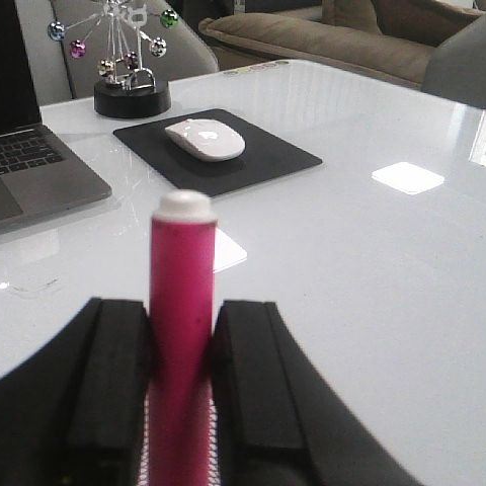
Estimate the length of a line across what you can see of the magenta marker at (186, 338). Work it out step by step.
Physical span ~ 1.2 cm
Endpoints: (155, 337), (210, 339)
Span in the image = sqrt((210 - 155)**2 + (339 - 337)**2) = 55 px
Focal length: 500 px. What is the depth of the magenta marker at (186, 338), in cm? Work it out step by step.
Distance = focal length * physical span / span in the image = 500 * 1.2 / 55 = 10.9 cm
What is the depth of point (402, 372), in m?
0.293
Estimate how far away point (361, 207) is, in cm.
45.5
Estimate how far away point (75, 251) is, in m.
0.399
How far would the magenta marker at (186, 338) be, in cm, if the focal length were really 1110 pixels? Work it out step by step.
Distance = focal length * physical span / span in the image = 1110 * 1.2 / 55 = 24.2 cm
